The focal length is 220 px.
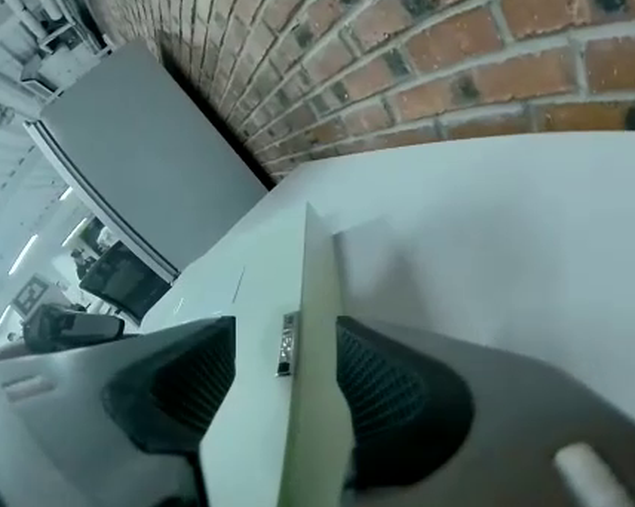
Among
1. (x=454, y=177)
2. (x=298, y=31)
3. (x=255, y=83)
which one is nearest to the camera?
(x=454, y=177)

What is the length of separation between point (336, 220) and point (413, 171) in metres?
0.122

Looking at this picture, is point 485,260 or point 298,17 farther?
point 298,17

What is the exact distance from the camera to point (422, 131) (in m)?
0.294

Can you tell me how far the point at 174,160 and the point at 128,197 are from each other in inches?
8.59

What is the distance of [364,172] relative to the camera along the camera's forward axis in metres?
0.347

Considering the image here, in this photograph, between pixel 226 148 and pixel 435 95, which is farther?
pixel 226 148

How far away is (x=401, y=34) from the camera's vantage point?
18.5 centimetres

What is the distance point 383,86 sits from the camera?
0.267 m

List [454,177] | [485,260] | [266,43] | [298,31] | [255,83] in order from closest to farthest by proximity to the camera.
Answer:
1. [485,260]
2. [454,177]
3. [298,31]
4. [266,43]
5. [255,83]

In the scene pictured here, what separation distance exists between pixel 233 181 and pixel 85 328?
2.433ft

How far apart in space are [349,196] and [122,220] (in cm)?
79.1

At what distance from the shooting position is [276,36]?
278mm

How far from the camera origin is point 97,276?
1.144 metres

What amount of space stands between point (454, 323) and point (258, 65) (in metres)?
0.554

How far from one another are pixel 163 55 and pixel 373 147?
996 millimetres

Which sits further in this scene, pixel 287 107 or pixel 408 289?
pixel 287 107

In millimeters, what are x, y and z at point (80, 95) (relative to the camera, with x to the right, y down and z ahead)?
(-813, -519, 388)

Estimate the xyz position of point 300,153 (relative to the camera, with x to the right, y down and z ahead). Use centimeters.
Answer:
(-4.3, -28.4, 59.7)

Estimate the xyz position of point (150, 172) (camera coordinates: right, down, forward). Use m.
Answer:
(-0.589, -0.271, 0.624)

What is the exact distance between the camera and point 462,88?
0.202 meters

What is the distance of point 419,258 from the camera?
19.7cm

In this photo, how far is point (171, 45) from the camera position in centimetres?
47.8
